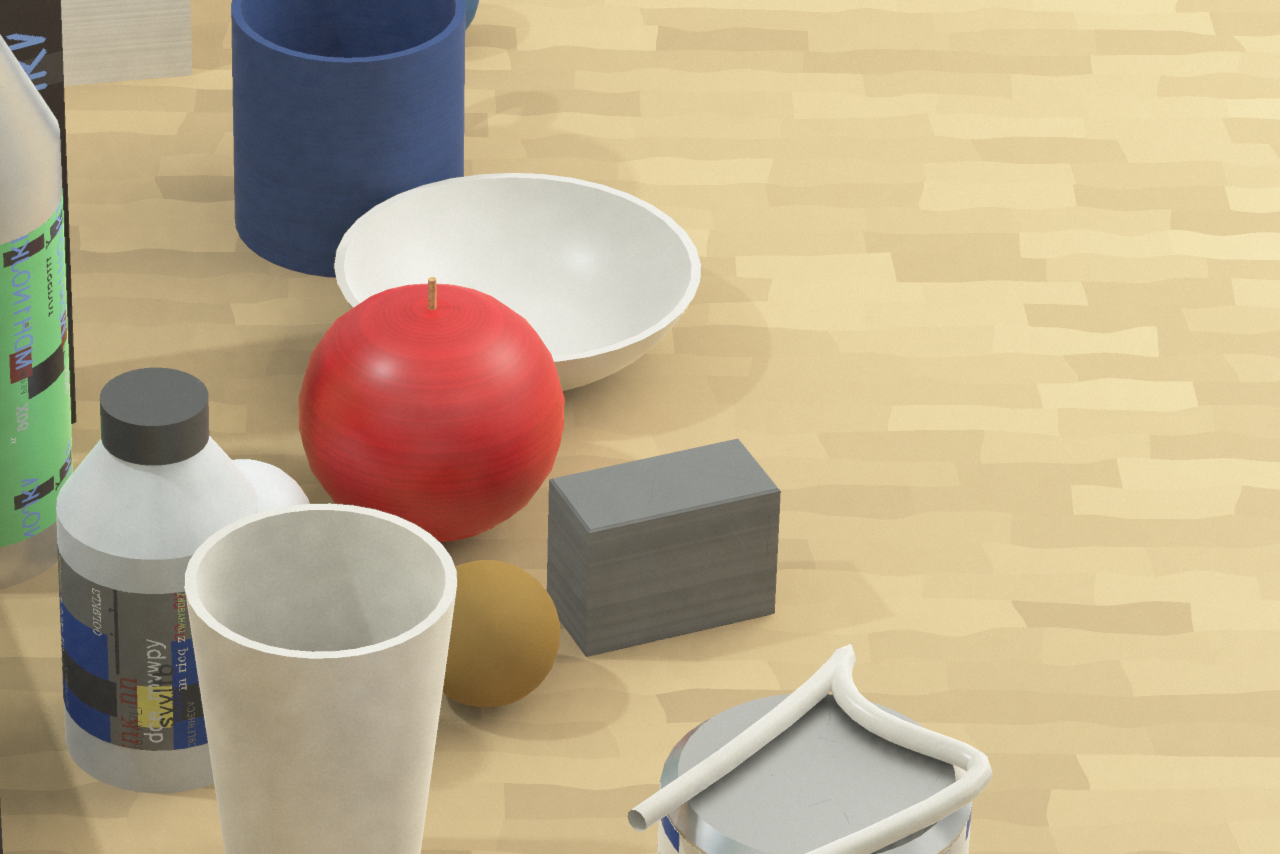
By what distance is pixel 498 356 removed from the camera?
5.176 ft

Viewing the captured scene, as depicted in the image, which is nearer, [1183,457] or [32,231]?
[32,231]

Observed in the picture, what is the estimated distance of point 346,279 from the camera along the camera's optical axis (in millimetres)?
1682

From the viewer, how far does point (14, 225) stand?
1.524m

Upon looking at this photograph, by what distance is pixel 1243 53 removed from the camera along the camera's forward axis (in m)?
1.887

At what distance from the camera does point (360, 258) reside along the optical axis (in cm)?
170.5

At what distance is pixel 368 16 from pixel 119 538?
356 millimetres

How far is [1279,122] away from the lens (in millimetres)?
1846

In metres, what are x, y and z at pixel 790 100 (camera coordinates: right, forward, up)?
(0.052, 1.849, 0.114)

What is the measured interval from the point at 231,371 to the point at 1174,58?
389 millimetres

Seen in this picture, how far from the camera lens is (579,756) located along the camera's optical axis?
1524 mm

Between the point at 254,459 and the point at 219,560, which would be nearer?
the point at 219,560

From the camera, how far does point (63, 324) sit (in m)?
1.566

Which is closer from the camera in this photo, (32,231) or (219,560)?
(219,560)

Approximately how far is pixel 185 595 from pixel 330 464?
0.411 feet

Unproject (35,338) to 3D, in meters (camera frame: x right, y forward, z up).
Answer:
(-0.177, 1.550, 0.026)

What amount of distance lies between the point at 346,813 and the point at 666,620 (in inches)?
7.14

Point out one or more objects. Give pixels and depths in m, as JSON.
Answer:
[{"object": "box", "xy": [662, 546], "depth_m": 1.554}]
